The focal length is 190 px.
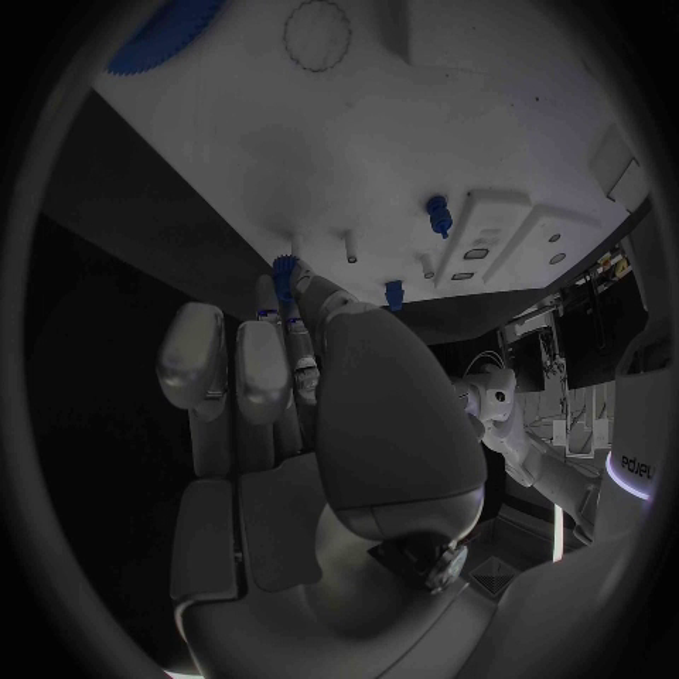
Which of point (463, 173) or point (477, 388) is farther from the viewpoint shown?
point (477, 388)

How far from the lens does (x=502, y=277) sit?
0.17 m

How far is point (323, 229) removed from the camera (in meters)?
0.13

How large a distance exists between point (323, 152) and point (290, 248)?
0.246 feet

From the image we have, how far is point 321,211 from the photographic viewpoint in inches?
4.45

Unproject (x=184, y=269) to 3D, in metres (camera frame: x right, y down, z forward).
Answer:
(-0.145, -0.054, 0.146)

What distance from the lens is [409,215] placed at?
11.7 cm

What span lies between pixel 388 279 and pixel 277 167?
150mm

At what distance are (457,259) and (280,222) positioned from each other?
0.15 meters

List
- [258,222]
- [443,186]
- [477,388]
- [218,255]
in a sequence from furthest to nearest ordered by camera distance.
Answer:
[477,388] > [218,255] > [258,222] > [443,186]

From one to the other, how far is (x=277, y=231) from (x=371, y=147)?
0.258ft

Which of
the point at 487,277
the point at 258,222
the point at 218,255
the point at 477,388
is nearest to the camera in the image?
the point at 258,222

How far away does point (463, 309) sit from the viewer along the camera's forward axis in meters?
0.30

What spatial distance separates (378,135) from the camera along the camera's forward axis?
0.07m

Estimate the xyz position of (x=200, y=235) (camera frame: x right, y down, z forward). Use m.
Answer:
(-0.102, -0.063, 0.115)

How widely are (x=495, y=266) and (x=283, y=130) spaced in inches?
8.46

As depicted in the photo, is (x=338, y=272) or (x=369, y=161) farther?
(x=338, y=272)

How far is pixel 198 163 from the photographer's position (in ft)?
0.22

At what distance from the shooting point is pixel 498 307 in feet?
0.96

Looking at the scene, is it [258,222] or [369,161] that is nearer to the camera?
[369,161]

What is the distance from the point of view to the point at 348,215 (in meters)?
0.12

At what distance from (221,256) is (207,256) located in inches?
0.53

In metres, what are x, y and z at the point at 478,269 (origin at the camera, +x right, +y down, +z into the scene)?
(0.149, -0.058, 0.158)
